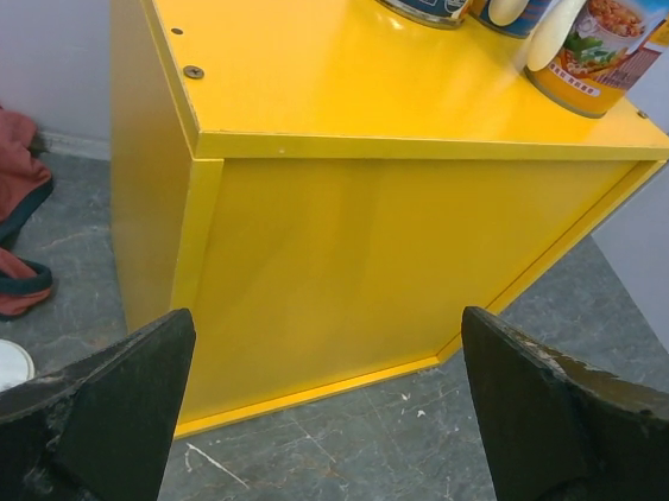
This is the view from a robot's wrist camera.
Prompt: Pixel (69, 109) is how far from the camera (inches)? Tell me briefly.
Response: 22.1 in.

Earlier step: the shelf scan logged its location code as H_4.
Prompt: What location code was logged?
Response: H_4

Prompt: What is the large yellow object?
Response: A box-like cabinet or stand

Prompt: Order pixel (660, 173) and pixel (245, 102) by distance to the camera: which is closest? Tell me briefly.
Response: Looks like pixel (245, 102).

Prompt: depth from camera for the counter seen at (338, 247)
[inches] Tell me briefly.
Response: The camera is 10.7 in from the counter seen at (338, 247).

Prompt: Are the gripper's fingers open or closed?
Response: Open

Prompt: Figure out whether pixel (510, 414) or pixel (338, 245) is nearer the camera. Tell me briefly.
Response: The nearer one is pixel (510, 414).

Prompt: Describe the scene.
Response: A large yellow piece of furniture stands on a dark grey, scuffed floor, with a few cans on its top near the upper right. Reddish fabric with dark trim lies on the left, near a white round object at the edge. Two dark gripper fingers reach in from the bottom corners.

